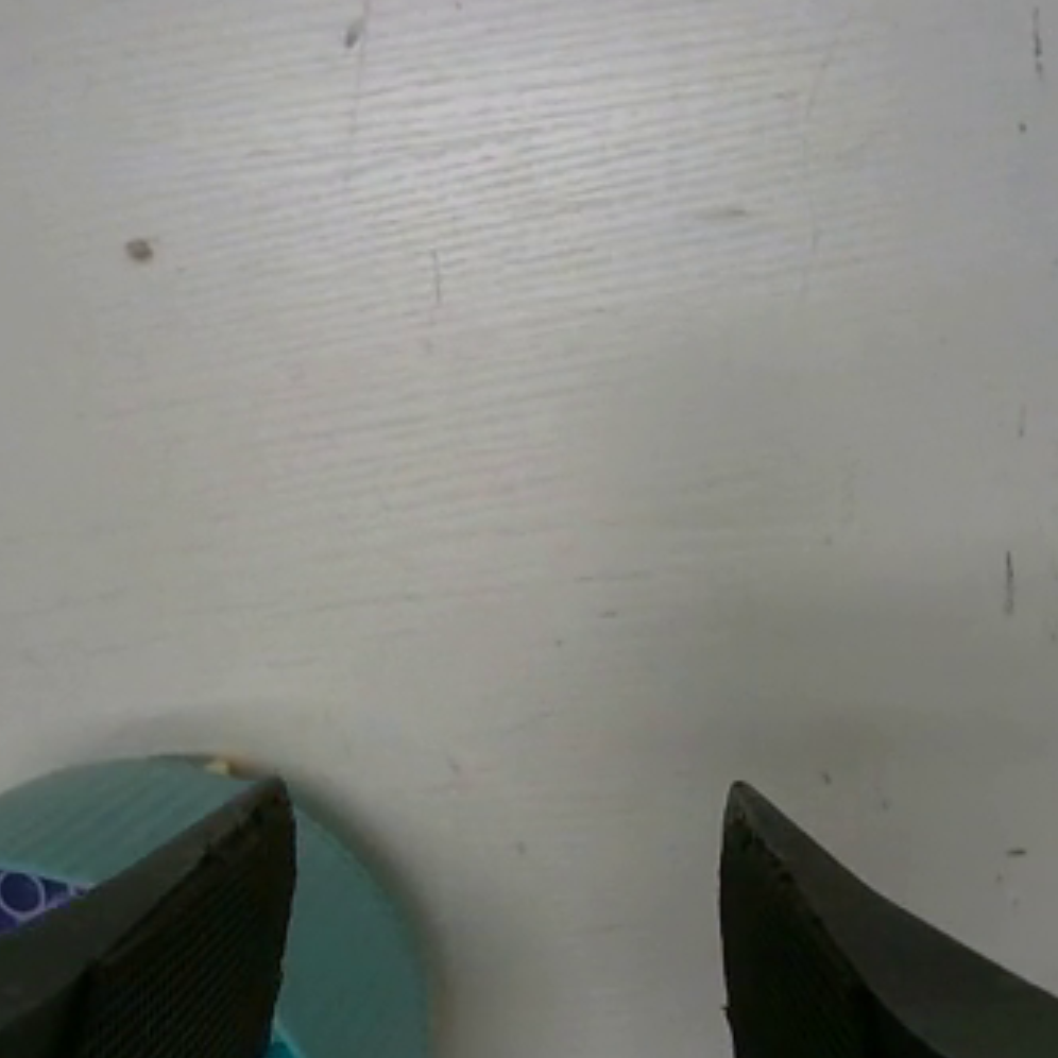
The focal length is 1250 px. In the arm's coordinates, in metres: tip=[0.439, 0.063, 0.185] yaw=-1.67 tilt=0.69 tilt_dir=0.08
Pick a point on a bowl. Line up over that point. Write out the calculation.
Bowl: pixel (339, 989)
Going straight down, the gripper lands at: (630, 598)
Gap right in the picture ≈ -0.056 m
Gap up in the picture ≈ -0.078 m
Picture right, in the arm's axes = (cos(yaw), sin(yaw)) = (cos(-1.67), sin(-1.67)) = (-0.099, -0.995)
Picture up, in the arm's axes = (-sin(yaw), cos(yaw)) = (0.995, -0.099)
Move = gap right * picture right + gap up * picture up = -0.056 * (-0.099, -0.995) + (-0.078) * (0.995, -0.099) = (-0.072, 0.063) m
New position = tip + move = (0.439, 0.063) + (-0.072, 0.063) = (0.367, 0.126) m
Distance to move = sqrt((-0.072)^2 + 0.063^2) = 0.096 m
Lined up before moving (within 0.02 m)? 0.096 >= 0.02, so no
